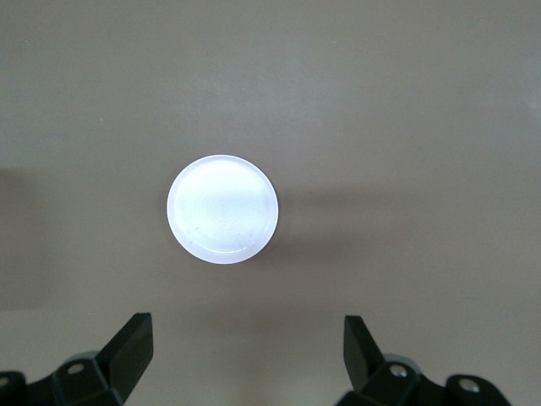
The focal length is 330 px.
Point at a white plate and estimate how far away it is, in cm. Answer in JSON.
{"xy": [222, 202], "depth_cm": 55.0}
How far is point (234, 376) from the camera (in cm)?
60.6
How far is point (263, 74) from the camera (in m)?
0.517
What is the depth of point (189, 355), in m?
0.601
